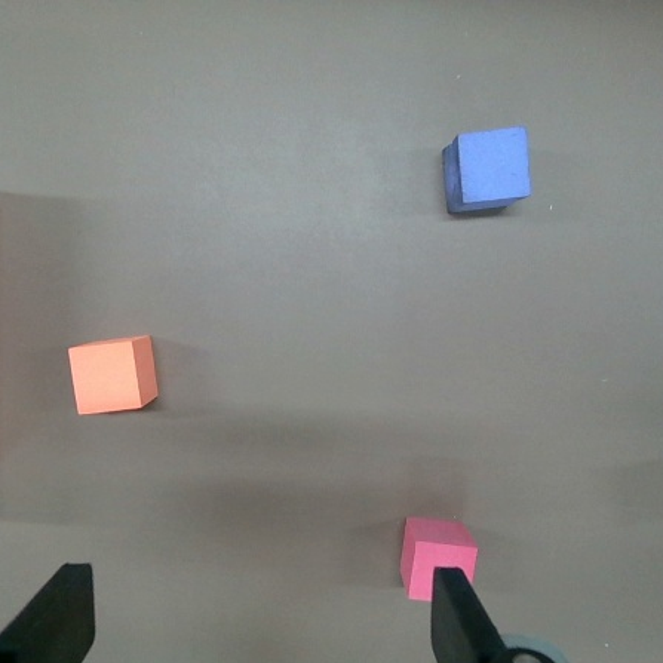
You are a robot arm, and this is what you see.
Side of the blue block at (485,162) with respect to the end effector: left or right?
Right
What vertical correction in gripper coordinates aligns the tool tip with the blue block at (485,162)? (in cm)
20.4 cm up
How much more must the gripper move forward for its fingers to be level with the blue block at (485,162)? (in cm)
About 34.7 cm
